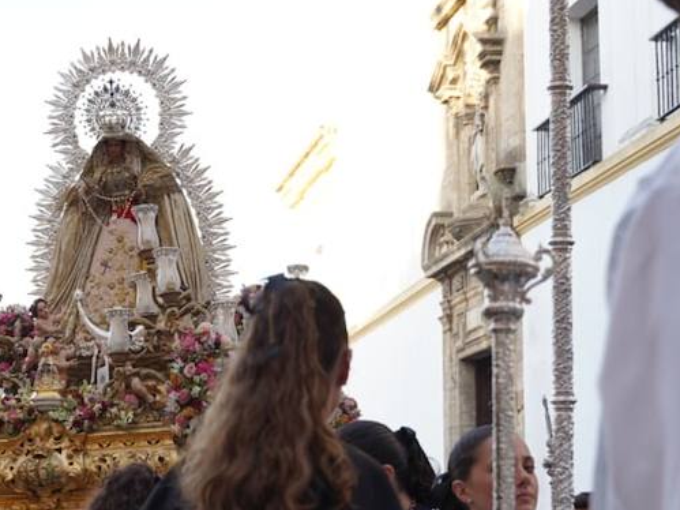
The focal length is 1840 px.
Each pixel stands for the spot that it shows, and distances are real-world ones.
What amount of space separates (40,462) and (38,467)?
0.07 ft

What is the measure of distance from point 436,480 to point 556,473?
5.77 feet

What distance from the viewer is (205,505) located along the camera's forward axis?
3527 mm

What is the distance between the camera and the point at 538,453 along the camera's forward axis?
15.3 m

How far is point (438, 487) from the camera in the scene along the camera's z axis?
5.65 m

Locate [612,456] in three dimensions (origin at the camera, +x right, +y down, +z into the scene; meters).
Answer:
(0.30, 0.22, 2.07)

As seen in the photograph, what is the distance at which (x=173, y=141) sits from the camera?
1213cm

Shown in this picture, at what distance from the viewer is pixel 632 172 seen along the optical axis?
14.1 m

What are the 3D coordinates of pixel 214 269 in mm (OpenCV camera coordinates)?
(-799, 90, 11747)

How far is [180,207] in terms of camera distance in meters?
11.8

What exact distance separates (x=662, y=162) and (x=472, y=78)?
16380mm

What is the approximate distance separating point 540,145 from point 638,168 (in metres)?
2.65

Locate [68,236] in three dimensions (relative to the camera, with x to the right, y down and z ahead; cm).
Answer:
(-176, -12, 1189)

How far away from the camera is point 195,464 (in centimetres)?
361

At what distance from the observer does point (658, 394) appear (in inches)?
78.3

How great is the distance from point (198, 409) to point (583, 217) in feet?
22.7

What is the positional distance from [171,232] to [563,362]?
24.7 ft

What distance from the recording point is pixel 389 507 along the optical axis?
3.55 meters
